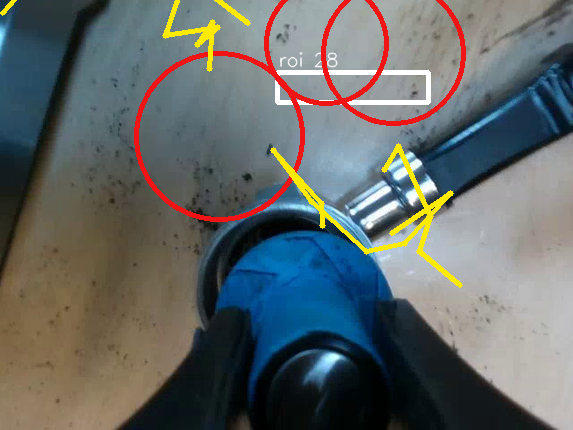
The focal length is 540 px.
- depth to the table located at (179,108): 8.0 inches.
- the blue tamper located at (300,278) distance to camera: 5.4 inches.
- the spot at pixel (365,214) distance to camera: 7.6 inches.
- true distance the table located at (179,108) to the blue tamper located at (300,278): 3.9 inches.
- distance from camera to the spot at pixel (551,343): 8.5 inches.
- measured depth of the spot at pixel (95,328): 8.1 inches.
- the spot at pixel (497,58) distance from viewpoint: 8.2 inches.
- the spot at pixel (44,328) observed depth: 8.1 inches.
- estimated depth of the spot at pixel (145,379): 8.2 inches.
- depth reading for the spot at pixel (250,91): 8.1 inches.
